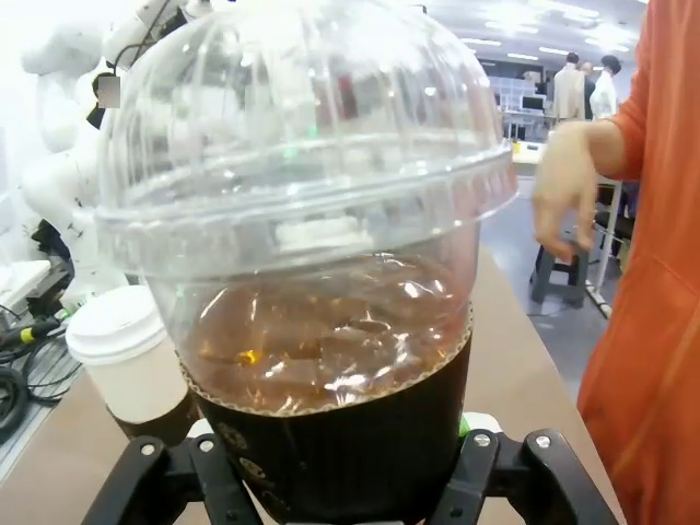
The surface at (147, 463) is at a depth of 84mm.
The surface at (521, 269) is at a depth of 2549mm.
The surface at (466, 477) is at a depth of 83mm.
